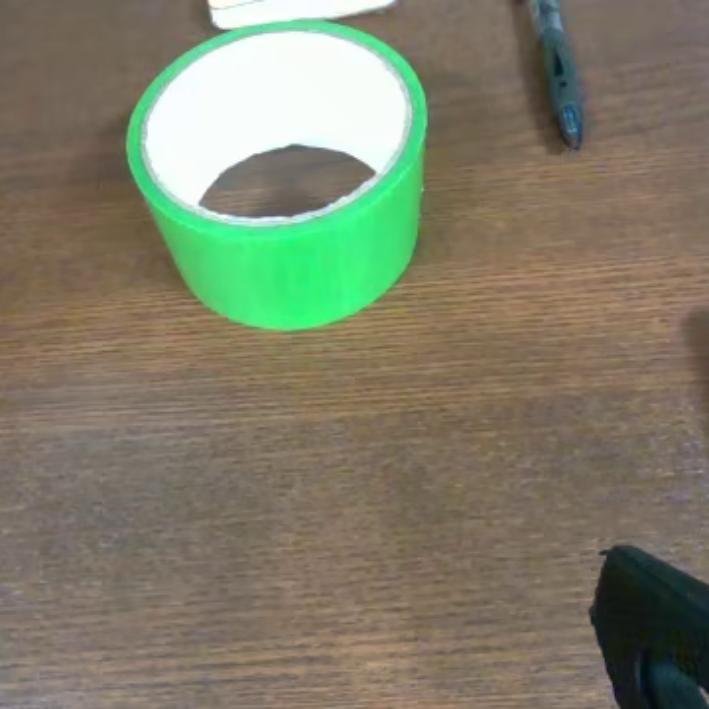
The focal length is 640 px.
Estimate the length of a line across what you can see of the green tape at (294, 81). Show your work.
Real size ~ 8.1 cm
Edge pixels: (134, 175), (420, 175)
Apparent size = 420 - 134 = 286 px
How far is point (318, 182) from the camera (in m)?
0.239
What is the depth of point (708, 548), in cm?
16.7
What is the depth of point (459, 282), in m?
0.212
